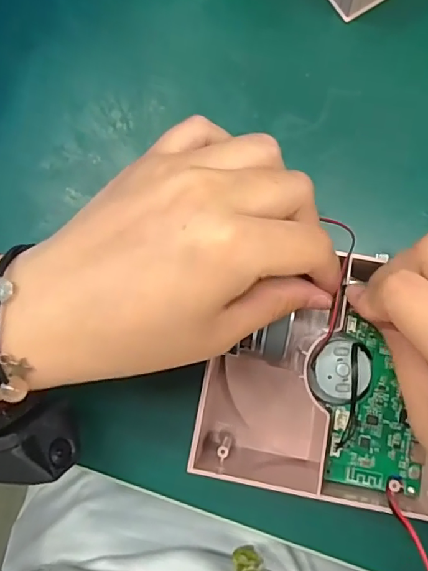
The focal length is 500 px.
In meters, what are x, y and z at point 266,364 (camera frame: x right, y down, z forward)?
(0.027, 0.038, 0.256)

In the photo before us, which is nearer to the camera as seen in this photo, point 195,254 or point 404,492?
point 195,254

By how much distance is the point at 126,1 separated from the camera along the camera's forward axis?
0.281m

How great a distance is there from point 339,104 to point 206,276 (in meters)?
0.166

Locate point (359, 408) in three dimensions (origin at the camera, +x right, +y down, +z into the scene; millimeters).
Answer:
(65, 53, 225)

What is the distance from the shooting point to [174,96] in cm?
27.8

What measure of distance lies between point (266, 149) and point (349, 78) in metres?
0.122

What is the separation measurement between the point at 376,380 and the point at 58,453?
0.454 ft

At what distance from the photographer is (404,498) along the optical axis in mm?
225

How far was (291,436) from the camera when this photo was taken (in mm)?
252

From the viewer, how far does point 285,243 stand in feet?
0.553

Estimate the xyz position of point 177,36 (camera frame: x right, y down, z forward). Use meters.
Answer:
(-0.021, -0.145, 0.277)

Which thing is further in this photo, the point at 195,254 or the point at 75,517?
the point at 75,517

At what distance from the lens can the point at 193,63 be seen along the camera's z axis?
0.277 meters

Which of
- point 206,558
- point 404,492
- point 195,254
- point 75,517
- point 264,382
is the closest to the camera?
point 195,254

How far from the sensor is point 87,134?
279mm

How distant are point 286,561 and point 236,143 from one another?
0.292m

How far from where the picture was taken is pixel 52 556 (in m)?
0.375

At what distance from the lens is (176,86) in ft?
0.911

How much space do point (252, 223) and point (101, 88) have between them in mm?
169

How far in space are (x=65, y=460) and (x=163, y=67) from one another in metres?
0.206

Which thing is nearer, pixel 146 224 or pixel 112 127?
pixel 146 224

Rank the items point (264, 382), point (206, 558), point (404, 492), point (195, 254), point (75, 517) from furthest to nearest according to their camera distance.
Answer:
point (75, 517) → point (206, 558) → point (264, 382) → point (404, 492) → point (195, 254)
